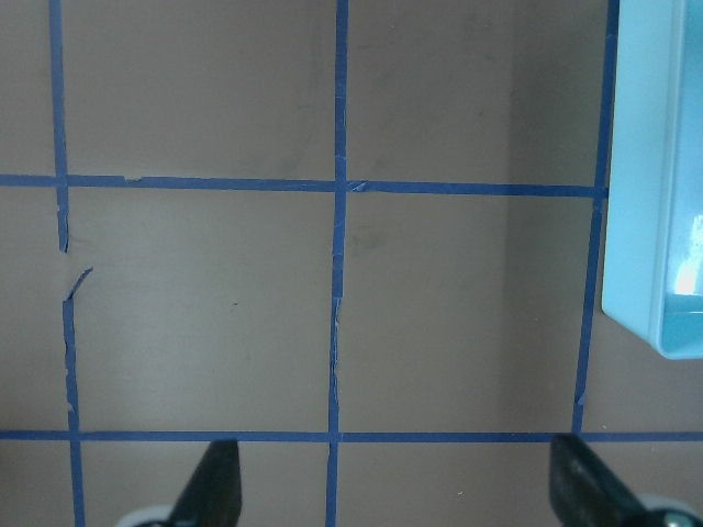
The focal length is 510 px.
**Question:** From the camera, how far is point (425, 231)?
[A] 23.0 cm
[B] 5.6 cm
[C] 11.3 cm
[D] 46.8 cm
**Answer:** D

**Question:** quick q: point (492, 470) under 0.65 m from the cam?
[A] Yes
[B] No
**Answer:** A

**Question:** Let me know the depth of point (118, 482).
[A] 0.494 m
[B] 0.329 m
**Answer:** A

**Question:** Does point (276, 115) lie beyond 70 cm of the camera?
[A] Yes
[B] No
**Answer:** B

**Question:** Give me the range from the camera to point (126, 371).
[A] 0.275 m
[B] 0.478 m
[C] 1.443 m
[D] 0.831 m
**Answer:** B

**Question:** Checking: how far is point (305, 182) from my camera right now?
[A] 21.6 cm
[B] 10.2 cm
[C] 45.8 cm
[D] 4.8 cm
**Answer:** C

